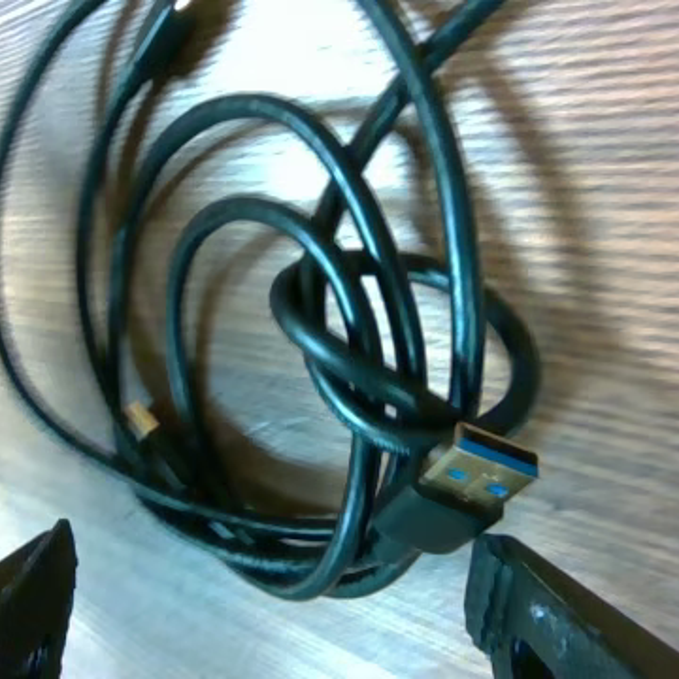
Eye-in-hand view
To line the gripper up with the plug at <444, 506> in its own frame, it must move 0.006 m up.
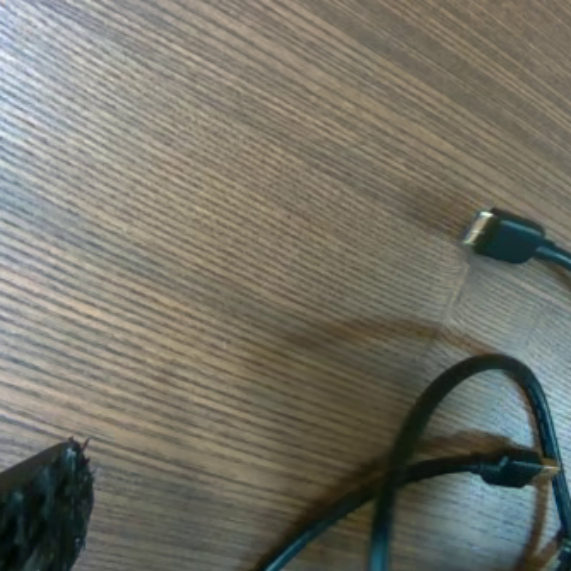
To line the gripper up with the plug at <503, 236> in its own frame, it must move 0.002 m up.
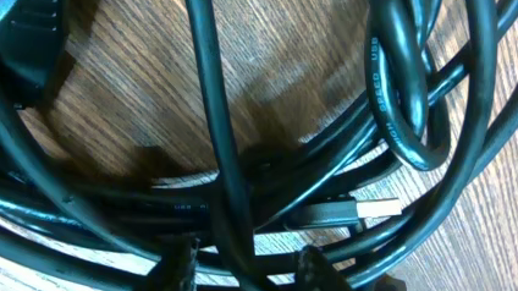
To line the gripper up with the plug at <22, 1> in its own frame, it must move 0.062 m up.
